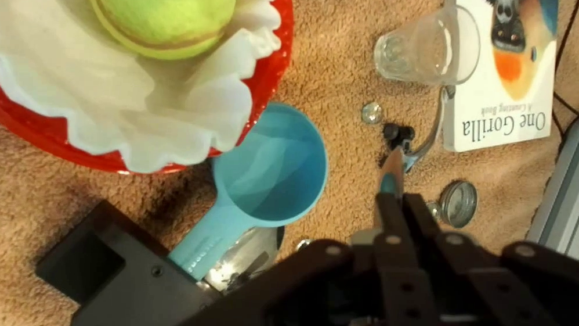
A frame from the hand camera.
Less than 6 inches between the lens and the spot at pixel x=261, y=222?
nope

Calculate the distance from the spot at pixel x=101, y=0 to the spot at pixel x=261, y=222.
Close to 5.2 inches.

Is the spot at pixel x=307, y=55 nearer to the camera than the spot at pixel x=101, y=0, or the other way round?
That's the spot at pixel x=101, y=0.

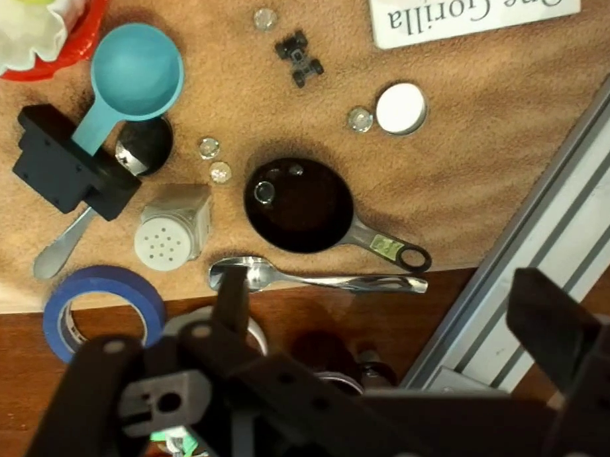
Less than 30 inches between the lens and the silver spoon at pixel x=348, y=282?
yep

Calculate the distance from the blue scoop at pixel x=138, y=72 to the black measuring cup at pixel x=297, y=203.
Close to 6.8 inches.

